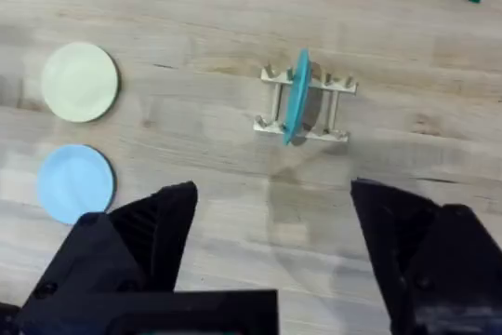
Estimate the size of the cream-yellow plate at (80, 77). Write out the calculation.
Actual span ≈ 11.4 cm
Edge pixels: (79, 43), (79, 121)
Span in the image = 121 − 43 = 78 px
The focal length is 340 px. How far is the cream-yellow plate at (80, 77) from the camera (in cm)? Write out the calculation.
Depth = focal length × actual span / span in the image = 340 × 11.4 / 78 = 49.7 cm
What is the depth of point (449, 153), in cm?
44.8
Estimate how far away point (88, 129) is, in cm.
49.3
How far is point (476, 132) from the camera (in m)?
0.445
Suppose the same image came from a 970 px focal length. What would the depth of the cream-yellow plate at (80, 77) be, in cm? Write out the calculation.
Depth = focal length × actual span / span in the image = 970 × 11.4 / 78 = 141.8 cm
